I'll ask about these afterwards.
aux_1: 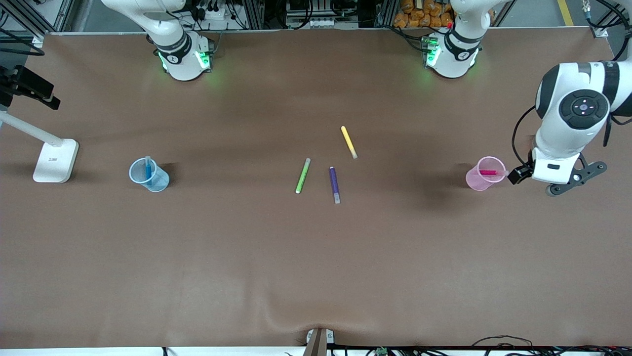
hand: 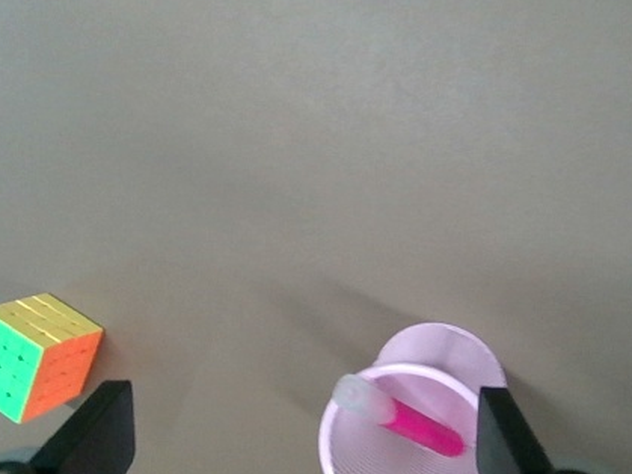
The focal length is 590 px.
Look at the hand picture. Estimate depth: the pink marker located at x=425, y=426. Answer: 31.4 cm
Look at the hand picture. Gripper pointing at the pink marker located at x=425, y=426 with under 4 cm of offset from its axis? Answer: no
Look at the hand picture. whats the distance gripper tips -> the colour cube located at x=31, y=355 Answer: 30.2 cm
